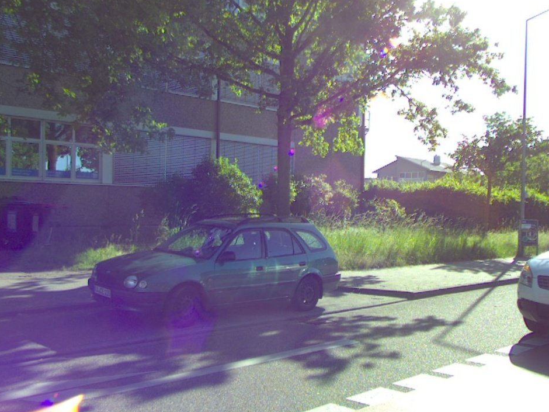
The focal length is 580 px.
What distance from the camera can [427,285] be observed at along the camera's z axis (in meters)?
11.9

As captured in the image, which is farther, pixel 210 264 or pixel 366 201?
pixel 366 201

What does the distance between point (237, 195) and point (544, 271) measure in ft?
37.3

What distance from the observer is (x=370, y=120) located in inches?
1336

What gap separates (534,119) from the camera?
25.3 meters

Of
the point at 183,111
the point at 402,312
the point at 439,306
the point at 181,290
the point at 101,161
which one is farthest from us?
the point at 183,111

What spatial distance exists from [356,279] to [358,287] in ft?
2.53

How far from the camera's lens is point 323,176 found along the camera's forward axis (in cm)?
3040

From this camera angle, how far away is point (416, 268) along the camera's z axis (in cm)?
1511

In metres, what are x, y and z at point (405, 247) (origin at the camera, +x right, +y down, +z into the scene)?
(3.84, 1.18, 17.58)

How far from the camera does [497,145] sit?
24.1 metres

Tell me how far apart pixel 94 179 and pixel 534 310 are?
17107 mm

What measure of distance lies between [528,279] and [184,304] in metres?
4.51

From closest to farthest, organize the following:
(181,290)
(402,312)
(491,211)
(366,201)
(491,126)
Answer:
(181,290) → (402,312) → (491,126) → (491,211) → (366,201)

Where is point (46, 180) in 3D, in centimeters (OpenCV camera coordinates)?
(-800, -88, 1973)

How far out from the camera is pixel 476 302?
10586mm

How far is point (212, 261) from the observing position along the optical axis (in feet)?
26.3

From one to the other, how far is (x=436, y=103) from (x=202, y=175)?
25.7 feet

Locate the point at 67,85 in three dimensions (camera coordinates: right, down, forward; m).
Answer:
(-3.79, -2.12, 10.34)

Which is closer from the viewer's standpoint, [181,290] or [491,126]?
[181,290]

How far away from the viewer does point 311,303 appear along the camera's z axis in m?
9.43

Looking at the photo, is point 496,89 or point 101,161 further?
point 101,161

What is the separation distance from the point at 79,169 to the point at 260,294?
14.3 meters
